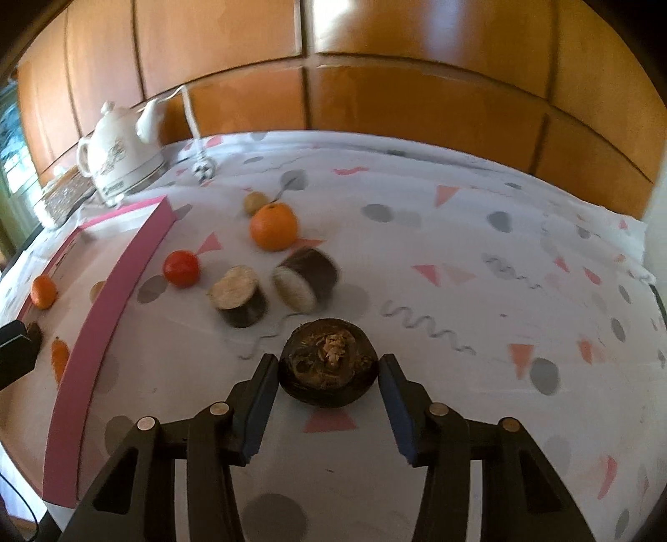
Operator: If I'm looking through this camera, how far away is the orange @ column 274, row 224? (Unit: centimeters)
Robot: 18.7 centimeters.
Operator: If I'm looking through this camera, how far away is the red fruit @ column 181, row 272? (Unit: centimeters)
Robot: 16.6 centimeters.
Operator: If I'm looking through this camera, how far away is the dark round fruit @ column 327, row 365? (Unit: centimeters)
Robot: 10.5 centimeters.
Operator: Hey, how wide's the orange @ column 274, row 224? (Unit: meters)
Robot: 0.038 meters.
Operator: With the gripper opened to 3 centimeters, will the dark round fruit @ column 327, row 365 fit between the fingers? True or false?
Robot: False.
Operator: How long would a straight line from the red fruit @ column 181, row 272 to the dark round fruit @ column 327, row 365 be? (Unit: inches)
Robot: 5.1 inches.
